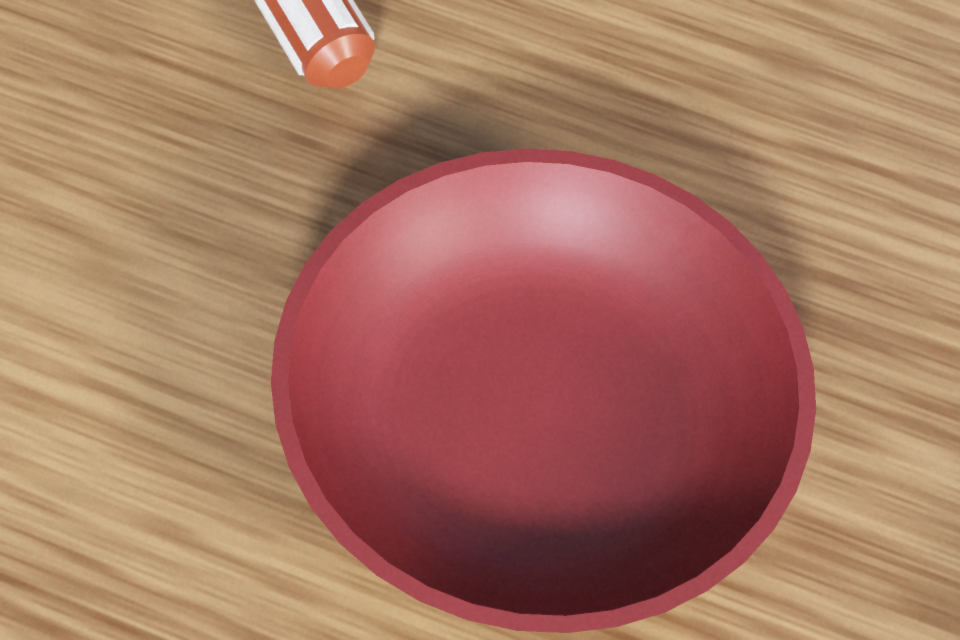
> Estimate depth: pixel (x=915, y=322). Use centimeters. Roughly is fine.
39
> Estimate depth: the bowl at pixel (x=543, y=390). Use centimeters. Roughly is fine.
37
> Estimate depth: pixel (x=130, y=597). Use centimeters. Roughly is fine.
35
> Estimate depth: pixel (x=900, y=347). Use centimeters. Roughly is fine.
38
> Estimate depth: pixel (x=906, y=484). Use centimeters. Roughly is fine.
37
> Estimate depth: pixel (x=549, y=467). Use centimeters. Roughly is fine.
36
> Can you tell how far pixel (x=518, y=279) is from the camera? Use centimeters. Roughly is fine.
38
